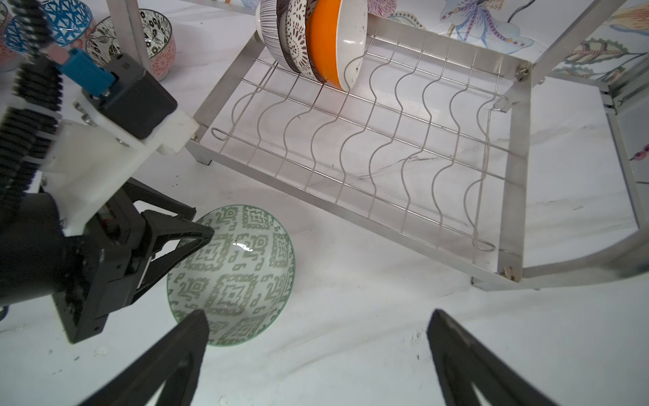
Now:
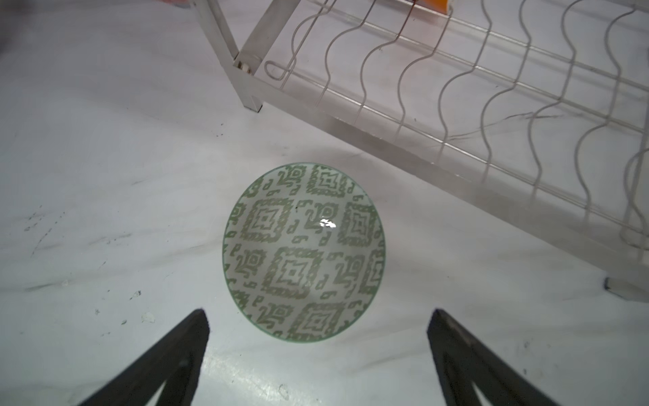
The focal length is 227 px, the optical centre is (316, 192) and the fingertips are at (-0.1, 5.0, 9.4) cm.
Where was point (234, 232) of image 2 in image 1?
[179, 263]
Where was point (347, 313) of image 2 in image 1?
[267, 319]
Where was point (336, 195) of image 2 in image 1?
[265, 228]
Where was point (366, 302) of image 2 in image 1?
[280, 308]
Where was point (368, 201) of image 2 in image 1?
[283, 230]
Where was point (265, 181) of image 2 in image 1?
[205, 220]
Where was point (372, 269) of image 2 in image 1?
[287, 282]
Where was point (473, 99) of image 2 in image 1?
[363, 151]
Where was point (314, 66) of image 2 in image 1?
[250, 131]
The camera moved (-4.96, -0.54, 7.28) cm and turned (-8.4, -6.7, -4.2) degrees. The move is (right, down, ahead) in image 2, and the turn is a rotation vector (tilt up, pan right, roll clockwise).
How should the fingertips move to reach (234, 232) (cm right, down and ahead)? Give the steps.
In image 1: (179, 263)
Lens distortion: small
With the camera's turn undone = (179, 263) rotated by (8.4, 6.7, 4.2) degrees = (213, 216)
Parallax in x = 213 − 234 = -21 px
Pixels from centre = 213 − 316 = -103 px
Depth = (focal length × move right − pixels from centre × move ahead) / parallax = (227 × (-4.96) − (-103) × 7.28) / (-21) = (-1125.92 − (-749.84)) / (-21) = -376.08 / (-21) = 17.9 cm
Right of the camera ≈ -6.4 cm
Down from the camera ≈ 3.0 cm
Offset = (right, down, depth) − fingertips = (-6.4, 3.0, 17.9) − (-0.1, 5.0, 9.4) = (-6.3, -2.0, 8.5) cm
Between the fingers? no
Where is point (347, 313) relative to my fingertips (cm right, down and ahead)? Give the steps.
In image 1: (267, 319)
Lens distortion: small
With the camera's turn undone = (267, 319) rotated by (8.4, 6.7, 4.2) degrees = (289, 274)
Parallax in x = 289 − 347 = -58 px
Pixels from centre = 289 − 316 = -27 px
Depth = (focal length × move right − pixels from centre × move ahead) / parallax = (227 × (-4.96) − (-27) × 7.28) / (-58) = (-1125.92 − (-196.56)) / (-58) = -929.36 / (-58) = 16.0 cm
Right of the camera ≈ 2.2 cm
Down from the camera ≈ 8.0 cm
Offset = (right, down, depth) − fingertips = (2.2, 8.0, 16.0) − (-0.1, 5.0, 9.4) = (2.3, 3.0, 6.6) cm
Between the fingers? no
